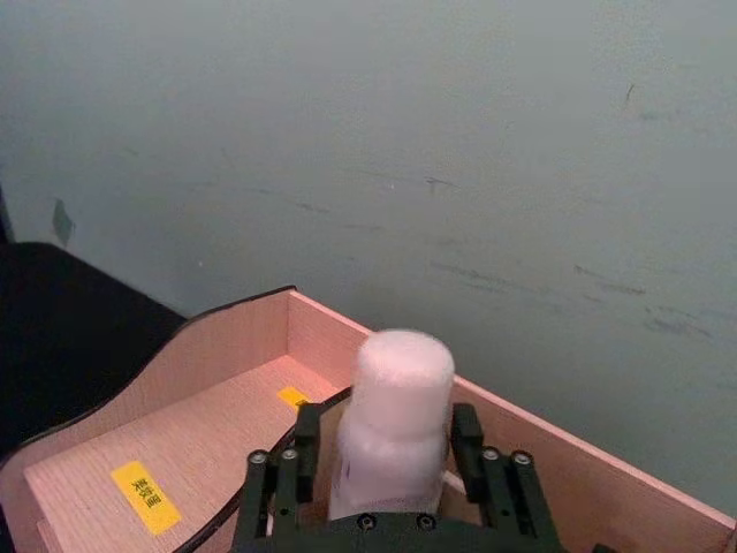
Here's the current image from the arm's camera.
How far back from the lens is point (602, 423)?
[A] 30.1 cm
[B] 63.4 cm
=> A
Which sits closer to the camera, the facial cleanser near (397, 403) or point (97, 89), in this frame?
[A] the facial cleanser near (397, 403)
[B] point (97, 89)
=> A
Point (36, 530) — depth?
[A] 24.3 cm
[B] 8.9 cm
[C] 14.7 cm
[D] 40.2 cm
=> A
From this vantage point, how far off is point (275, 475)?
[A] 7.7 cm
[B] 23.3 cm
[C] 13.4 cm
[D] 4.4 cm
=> C
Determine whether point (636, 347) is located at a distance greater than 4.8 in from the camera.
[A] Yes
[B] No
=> A
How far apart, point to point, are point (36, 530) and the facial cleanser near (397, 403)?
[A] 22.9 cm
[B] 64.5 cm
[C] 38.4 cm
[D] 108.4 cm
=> A
